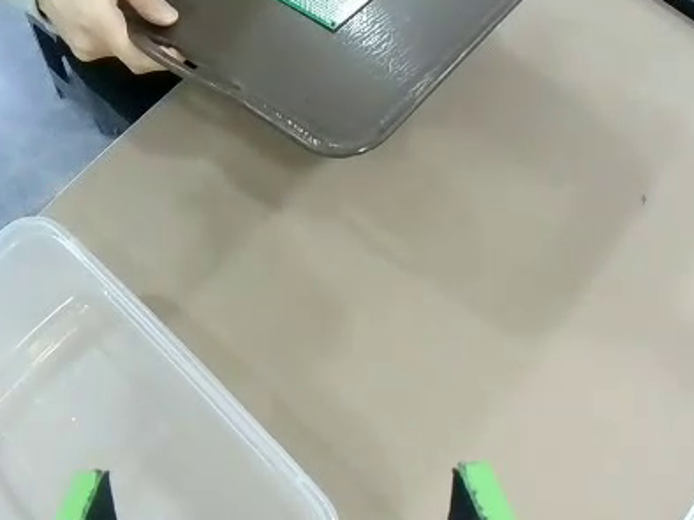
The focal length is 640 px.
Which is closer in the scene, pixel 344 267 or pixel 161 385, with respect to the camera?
pixel 161 385

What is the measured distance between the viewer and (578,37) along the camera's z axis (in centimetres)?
60.2

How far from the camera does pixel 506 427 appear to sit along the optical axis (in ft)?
1.512

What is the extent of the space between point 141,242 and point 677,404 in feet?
1.537

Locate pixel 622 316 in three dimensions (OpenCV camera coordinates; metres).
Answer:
(0.230, 0.045, 0.493)

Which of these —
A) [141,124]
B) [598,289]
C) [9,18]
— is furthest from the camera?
[9,18]

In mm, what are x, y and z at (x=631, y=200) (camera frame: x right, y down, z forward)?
(257, -55, 533)

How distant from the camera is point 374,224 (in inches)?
20.59

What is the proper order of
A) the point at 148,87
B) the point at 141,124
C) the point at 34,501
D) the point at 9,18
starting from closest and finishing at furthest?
1. the point at 34,501
2. the point at 141,124
3. the point at 148,87
4. the point at 9,18

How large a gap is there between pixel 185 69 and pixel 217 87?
31mm

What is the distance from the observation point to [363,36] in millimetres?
390

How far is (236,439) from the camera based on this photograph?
0.454 meters

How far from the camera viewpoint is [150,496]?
1.435ft

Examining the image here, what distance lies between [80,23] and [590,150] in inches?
17.29

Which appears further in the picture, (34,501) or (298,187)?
(298,187)

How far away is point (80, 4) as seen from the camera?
364 millimetres

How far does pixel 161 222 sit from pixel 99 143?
3.959 feet

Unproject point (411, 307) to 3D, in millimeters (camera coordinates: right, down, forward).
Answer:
(51, 37, 496)

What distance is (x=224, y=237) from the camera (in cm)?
51.9

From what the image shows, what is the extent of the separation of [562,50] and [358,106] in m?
0.338

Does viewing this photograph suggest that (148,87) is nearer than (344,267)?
No

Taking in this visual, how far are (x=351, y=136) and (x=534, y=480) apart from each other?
11.34 inches

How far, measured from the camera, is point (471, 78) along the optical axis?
58.1cm
